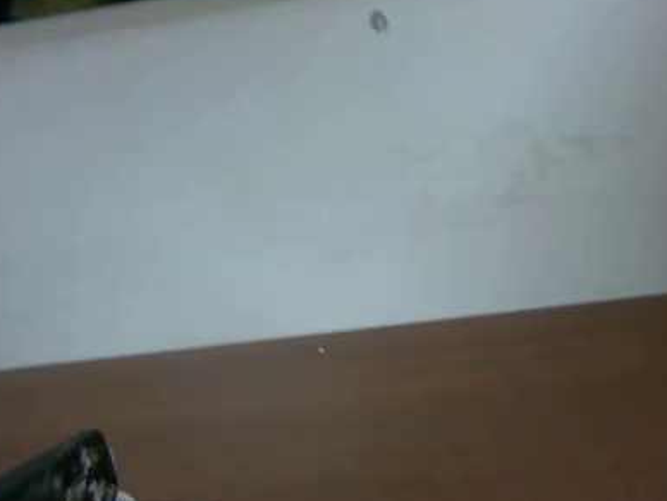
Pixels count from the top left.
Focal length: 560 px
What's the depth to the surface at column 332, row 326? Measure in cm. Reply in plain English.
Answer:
The estimated depth of the surface at column 332, row 326 from the camera is 67.4 centimetres.
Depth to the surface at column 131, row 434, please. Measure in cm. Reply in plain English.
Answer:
Relative to the camera, the surface at column 131, row 434 sits at a depth of 55.3 centimetres.
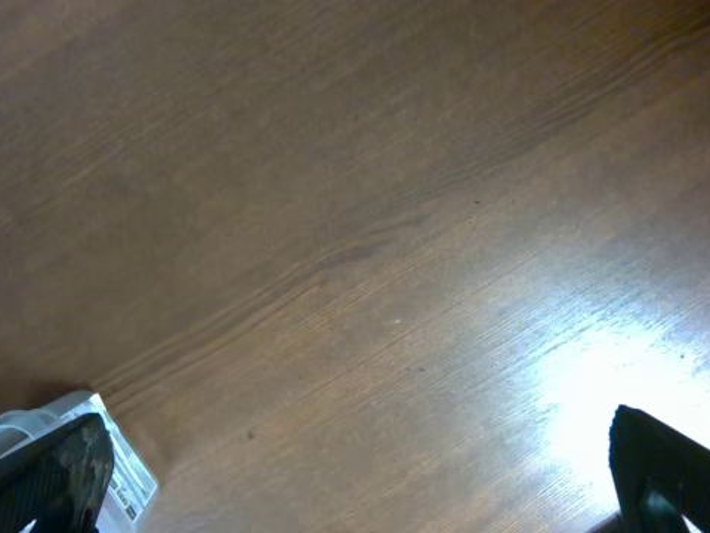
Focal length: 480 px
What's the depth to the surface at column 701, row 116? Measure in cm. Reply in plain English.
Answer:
The estimated depth of the surface at column 701, row 116 from the camera is 41.5 centimetres.
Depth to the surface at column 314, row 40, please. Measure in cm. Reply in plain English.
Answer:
Relative to the camera, the surface at column 314, row 40 sits at a depth of 38.9 centimetres.
